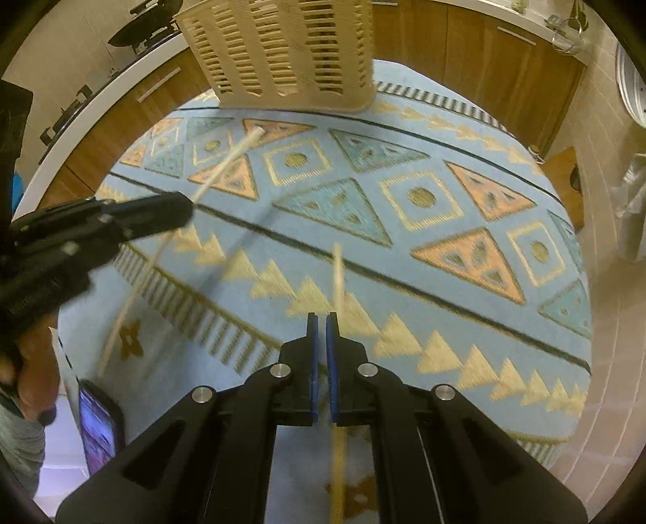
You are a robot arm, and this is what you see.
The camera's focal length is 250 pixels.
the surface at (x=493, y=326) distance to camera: 12.1 cm
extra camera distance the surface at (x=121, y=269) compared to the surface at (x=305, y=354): 9.2 cm
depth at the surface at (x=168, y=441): 4.6 cm
